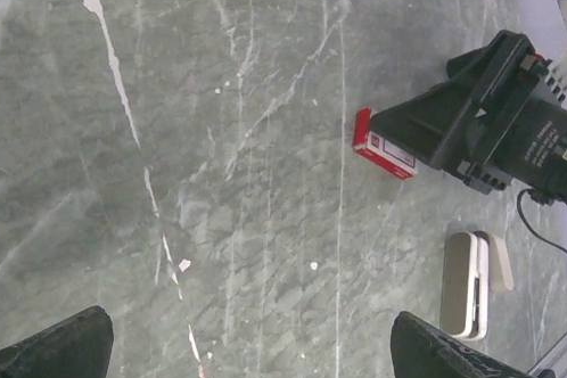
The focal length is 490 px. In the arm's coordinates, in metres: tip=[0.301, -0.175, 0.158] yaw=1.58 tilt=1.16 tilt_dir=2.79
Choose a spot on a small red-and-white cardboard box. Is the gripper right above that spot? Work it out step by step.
Small red-and-white cardboard box: pixel (371, 146)
Spot straight below the gripper: (81, 320)
Offset right in the picture ≈ 0.223 m
Offset up in the picture ≈ 0.151 m
Picture right, in the arm's axes = (cos(yaw), sin(yaw)) = (cos(1.58), sin(1.58)) = (-0.009, 1.000)
Picture up, in the arm's axes = (-sin(yaw), cos(yaw)) = (-1.000, -0.009)
Move = offset right × picture right + offset up × picture up = 0.223 × (-0.009, 1.000) + 0.151 × (-1.000, -0.009) = (-0.153, 0.222) m
New position = tip + move = (0.301, -0.175) + (-0.153, 0.222) = (0.148, 0.047) m
Length of the move = √((-0.153)² + 0.222²) = 0.270 m
Lined up (within 0.02 m)? 0.270 ≥ 0.02, so no
